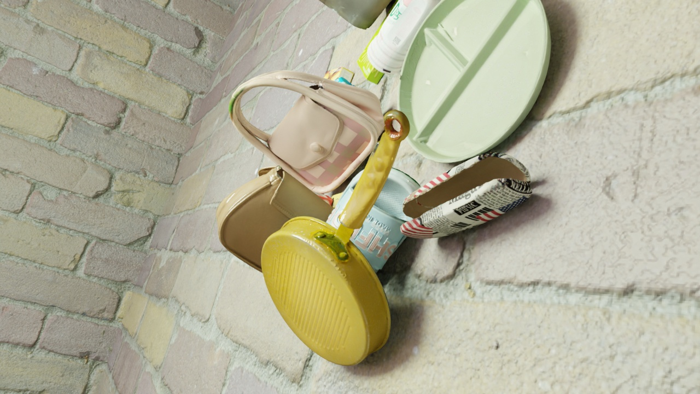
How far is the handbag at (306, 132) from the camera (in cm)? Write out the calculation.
Edges: (248, 79), (360, 165)
Real size ≈ 22.9 cm
Size in pixels = √((360 − 248)² + (165 − 79)²) = 141 px
Focal length ≈ 500 px
Depth = focal length × real size / size in pixels = 500 × 22.9 / 141 = 81.2 cm
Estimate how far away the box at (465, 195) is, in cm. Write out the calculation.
Edges: (401, 231), (526, 168)
Real size ≈ 15.1 cm
Size in pixels = √((526 − 401)² + (231 − 168)²) = 140 px
Depth = focal length × real size / size in pixels = 500 × 15.1 / 140 = 53.9 cm
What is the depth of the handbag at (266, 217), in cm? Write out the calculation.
Edges: (225, 248), (304, 185)
Real size ≈ 15.5 cm
Size in pixels = √((304 − 225)² + (248 − 185)²) = 101 px
Depth = focal length × real size / size in pixels = 500 × 15.5 / 101 = 76.7 cm
